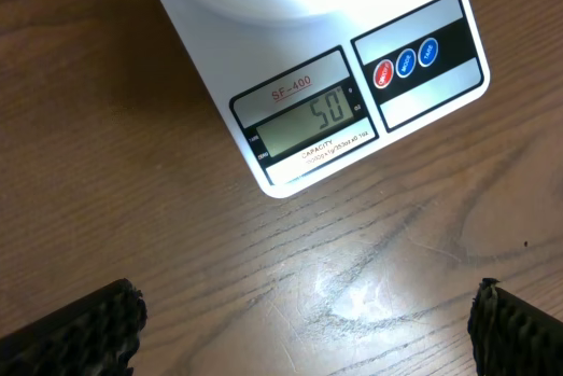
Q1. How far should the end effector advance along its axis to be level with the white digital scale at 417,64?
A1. 13.4 centimeters

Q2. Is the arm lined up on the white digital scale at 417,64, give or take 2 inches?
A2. no

